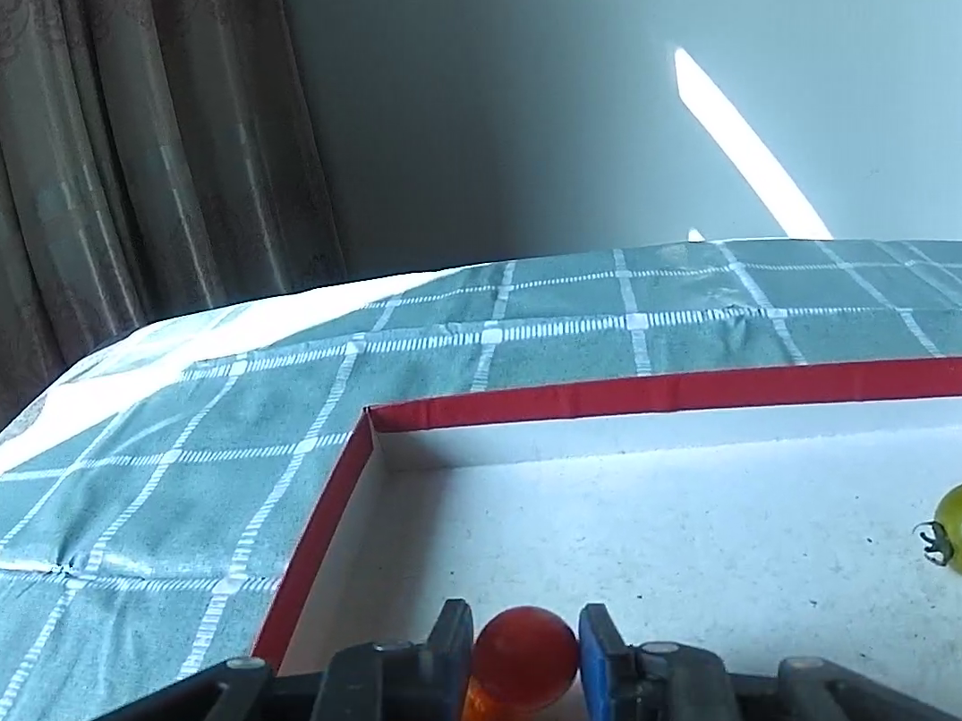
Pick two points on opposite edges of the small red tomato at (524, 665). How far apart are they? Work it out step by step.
Physical size ~ 2.3 cm
Edges: (514, 709), (539, 607)
Size in pixels = sqrt((539 - 514)**2 + (709 - 607)**2) = 105 px
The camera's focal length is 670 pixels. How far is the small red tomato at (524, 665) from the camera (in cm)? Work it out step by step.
Depth = focal length * physical size / size in pixels = 670 * 2.3 / 105 = 14.7 cm
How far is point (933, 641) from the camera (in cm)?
18.2
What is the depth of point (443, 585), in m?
0.236
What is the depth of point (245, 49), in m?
0.940
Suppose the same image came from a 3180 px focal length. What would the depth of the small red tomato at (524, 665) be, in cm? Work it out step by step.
Depth = focal length * physical size / size in pixels = 3180 * 2.3 / 105 = 69.7 cm
